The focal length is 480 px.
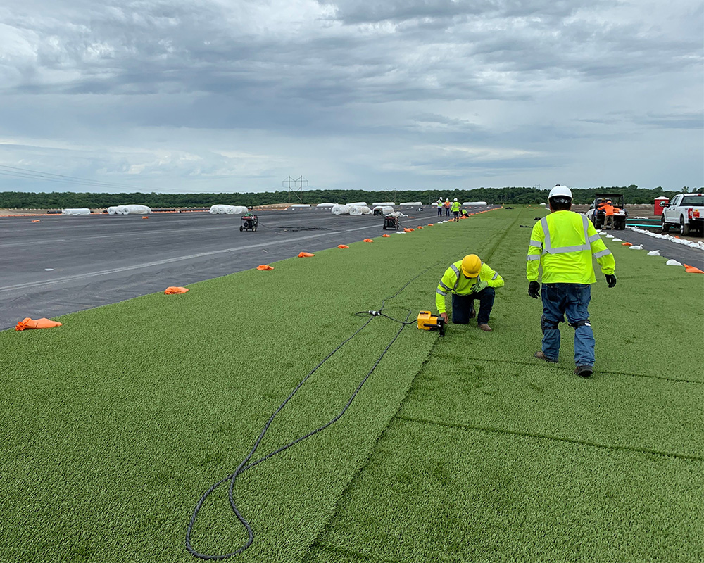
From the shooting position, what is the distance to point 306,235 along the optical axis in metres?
20.1

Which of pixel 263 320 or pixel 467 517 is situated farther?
pixel 263 320

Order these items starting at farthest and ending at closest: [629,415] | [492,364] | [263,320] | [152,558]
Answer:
1. [263,320]
2. [492,364]
3. [629,415]
4. [152,558]

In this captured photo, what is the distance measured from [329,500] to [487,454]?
107cm

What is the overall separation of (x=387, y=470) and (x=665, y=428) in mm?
2055

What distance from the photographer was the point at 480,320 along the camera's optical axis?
5.79 metres

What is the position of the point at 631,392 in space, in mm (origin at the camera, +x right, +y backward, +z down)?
(2284, -3928, 907)

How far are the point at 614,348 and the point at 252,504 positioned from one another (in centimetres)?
424

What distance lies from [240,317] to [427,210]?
5225 cm

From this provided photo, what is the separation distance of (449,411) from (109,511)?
7.34 ft

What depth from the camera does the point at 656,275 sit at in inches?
384

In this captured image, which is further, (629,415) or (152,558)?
(629,415)

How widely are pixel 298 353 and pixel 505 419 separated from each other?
6.93ft

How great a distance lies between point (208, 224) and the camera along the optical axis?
28.7m

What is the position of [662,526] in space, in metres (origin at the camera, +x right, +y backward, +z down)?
(1.52, -2.35, 1.20)

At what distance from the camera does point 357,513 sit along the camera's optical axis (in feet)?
7.88

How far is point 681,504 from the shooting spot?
251cm

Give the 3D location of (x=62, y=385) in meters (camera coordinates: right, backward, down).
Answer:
(-2.37, -3.92, 0.85)

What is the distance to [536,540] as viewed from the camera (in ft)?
7.36

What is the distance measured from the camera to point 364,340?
205 inches

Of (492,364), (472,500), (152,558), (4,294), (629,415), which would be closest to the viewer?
(152,558)

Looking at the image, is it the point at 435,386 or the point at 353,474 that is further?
the point at 435,386

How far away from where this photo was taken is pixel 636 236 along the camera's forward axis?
68.8 ft
